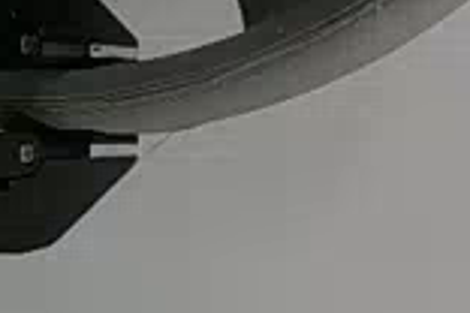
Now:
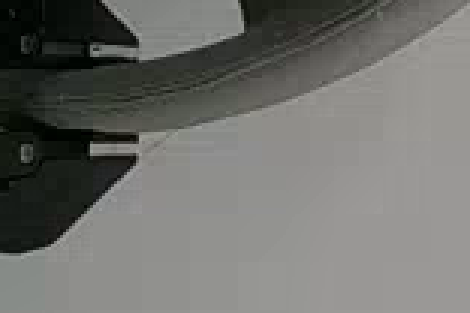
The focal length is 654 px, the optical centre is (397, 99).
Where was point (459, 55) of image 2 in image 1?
[449, 36]
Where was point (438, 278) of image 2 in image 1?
[434, 245]
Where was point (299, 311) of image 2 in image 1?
[305, 280]
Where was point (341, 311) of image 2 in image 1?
[344, 279]
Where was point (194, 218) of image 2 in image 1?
[204, 195]
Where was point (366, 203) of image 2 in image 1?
[365, 176]
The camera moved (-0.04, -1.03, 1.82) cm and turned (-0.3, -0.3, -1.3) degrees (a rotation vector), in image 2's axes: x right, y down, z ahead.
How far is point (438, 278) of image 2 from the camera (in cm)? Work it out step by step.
Same point in image 1: (434, 245)
Lens distortion: small
Without the rotation = (434, 245) rotated by (0.3, 0.3, 1.3) degrees = (434, 242)
Parallax in y = 242 - 278 = -36 px
Pixels from centre = 242 - 99 = 143 px
Depth = (focal length · move down - pixels from centre · move ahead) / parallax = (654 · (-1.03) - 143 · 1.82) / (-36) = (-673.62 - 260.26) / (-36) = -933.88 / (-36) = 25.9 cm
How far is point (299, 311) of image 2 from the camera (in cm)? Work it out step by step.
Same point in image 1: (305, 280)
Lens distortion: small
Without the rotation = (305, 280) rotated by (0.3, 0.3, 1.3) degrees = (305, 274)
Parallax in y = 274 - 311 = -37 px
Pixels from centre = 274 - 99 = 175 px
Depth = (focal length · move down - pixels from centre · move ahead) / parallax = (654 · (-1.03) - 175 · 1.82) / (-37) = (-673.62 - 318.5) / (-37) = -992.12 / (-37) = 26.8 cm
